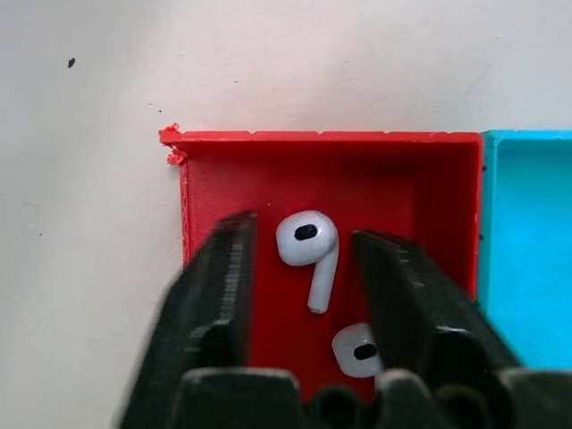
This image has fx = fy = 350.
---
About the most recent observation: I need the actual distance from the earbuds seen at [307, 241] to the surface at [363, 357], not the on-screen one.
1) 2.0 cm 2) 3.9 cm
2) 3.9 cm
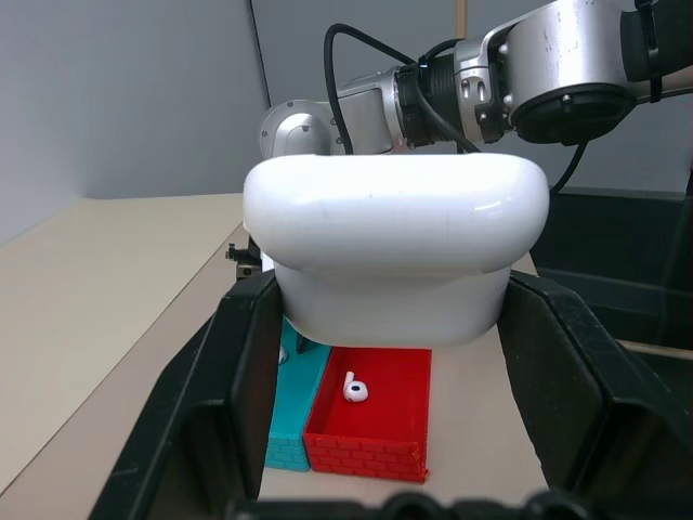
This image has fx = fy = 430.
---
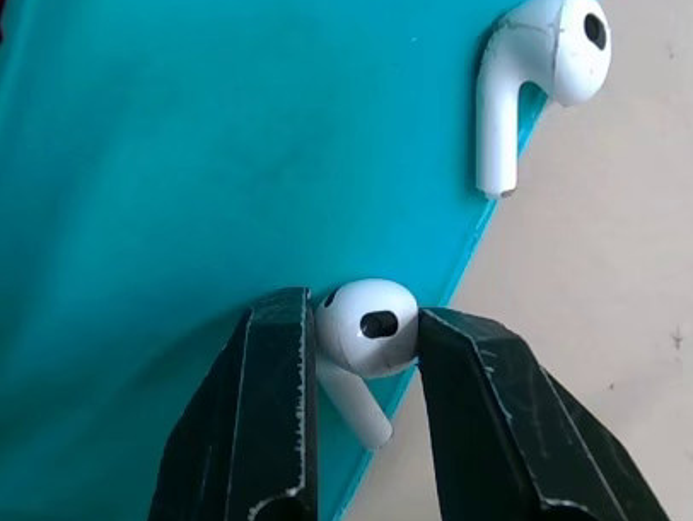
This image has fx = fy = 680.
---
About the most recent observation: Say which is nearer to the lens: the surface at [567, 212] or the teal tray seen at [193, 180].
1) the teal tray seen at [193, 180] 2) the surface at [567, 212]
1) the teal tray seen at [193, 180]
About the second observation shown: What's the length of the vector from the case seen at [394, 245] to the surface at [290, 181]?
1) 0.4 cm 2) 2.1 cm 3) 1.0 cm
2) 2.1 cm
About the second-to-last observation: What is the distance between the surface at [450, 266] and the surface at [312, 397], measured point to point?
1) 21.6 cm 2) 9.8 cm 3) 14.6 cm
1) 21.6 cm
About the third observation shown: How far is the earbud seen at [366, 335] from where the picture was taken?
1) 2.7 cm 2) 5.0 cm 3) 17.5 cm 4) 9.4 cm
4) 9.4 cm
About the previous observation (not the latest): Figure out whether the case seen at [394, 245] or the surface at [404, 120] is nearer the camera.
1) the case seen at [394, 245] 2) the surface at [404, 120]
1) the case seen at [394, 245]
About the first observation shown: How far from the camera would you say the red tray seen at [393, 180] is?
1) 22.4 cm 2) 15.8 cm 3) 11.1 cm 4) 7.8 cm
3) 11.1 cm
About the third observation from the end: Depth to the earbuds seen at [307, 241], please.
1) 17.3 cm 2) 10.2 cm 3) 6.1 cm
2) 10.2 cm
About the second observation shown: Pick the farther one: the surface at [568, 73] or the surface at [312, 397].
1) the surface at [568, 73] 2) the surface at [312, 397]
2) the surface at [312, 397]
